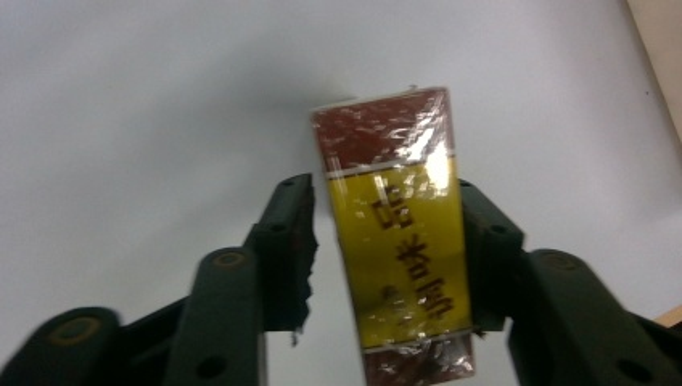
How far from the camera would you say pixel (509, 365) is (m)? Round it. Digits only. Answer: 0.22
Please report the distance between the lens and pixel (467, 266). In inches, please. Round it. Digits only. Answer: 3
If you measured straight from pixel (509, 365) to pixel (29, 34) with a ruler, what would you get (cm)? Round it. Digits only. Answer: 31
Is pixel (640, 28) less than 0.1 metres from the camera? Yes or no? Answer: No.
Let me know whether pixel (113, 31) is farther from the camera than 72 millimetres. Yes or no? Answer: Yes.
